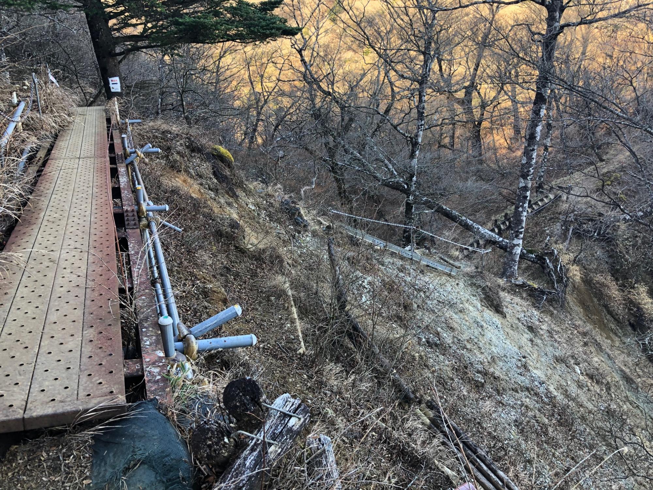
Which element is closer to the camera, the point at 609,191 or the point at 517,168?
the point at 609,191

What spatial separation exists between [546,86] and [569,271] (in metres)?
7.26

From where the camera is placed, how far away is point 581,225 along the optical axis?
1750 cm

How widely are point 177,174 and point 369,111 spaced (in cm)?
1171

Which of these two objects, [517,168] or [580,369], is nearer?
[580,369]

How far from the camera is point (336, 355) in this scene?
21.8 ft

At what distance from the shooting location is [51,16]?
15.4m

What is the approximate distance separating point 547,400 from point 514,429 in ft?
5.62

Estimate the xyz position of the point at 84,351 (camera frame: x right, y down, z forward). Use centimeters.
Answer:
(-160, 70, 279)

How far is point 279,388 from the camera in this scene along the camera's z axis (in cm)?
512

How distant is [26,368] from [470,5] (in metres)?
12.0

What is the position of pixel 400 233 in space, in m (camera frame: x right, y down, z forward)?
(3.06, -0.49, 17.42)

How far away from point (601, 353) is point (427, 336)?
655 cm

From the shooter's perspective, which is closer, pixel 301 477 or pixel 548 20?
pixel 301 477

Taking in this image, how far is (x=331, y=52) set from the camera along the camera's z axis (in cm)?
2133

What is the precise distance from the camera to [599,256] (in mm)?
16359

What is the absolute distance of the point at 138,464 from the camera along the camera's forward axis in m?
2.35

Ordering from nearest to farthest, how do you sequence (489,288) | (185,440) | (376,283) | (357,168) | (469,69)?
(185,440) → (376,283) → (489,288) → (357,168) → (469,69)

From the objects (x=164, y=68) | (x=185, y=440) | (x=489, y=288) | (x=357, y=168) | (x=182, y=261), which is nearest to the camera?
(x=185, y=440)

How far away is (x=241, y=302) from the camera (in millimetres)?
7062

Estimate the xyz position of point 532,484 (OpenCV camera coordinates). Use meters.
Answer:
(2.95, 3.43, 6.05)

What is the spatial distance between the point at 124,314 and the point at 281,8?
21940 mm

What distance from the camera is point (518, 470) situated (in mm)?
6543
